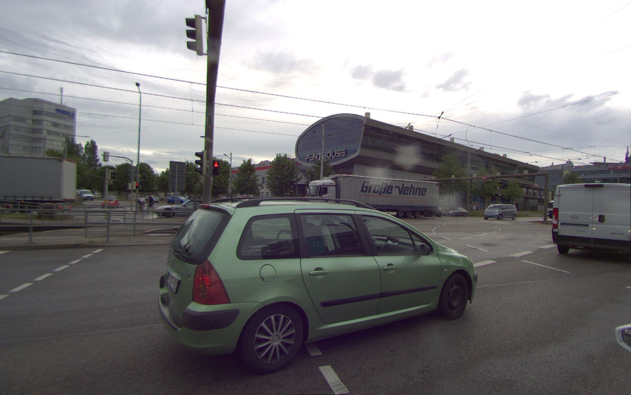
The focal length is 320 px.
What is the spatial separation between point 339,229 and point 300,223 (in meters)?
1.81

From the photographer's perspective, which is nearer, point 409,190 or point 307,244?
point 307,244

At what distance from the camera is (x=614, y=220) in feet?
29.3

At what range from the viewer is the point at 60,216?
62.2 ft

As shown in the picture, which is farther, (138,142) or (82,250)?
(138,142)

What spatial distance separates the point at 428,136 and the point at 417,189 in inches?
1486

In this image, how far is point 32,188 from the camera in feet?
76.2

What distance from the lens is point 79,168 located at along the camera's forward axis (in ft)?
83.0

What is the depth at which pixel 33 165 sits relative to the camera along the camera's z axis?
2326cm

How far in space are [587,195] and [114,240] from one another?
14.2 metres

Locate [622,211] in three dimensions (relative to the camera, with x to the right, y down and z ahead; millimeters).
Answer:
(8311, 299, 8819)

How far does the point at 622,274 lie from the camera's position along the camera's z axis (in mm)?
7456

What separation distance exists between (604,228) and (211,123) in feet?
43.3

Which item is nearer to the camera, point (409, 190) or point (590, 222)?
point (590, 222)

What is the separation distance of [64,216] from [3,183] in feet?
24.2

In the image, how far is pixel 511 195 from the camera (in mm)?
68818

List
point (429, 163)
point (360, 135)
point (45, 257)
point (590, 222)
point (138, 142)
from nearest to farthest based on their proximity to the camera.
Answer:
point (45, 257), point (590, 222), point (138, 142), point (360, 135), point (429, 163)

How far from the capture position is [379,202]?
1338 inches

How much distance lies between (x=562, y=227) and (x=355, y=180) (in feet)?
75.4

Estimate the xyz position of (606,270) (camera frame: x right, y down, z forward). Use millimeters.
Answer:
(7198, 1677, 8069)

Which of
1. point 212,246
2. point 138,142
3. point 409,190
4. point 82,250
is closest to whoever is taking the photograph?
point 212,246

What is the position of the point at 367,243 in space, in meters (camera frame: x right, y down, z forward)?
(0.68, 0.58, 4.47)

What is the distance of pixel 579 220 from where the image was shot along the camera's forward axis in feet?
31.3
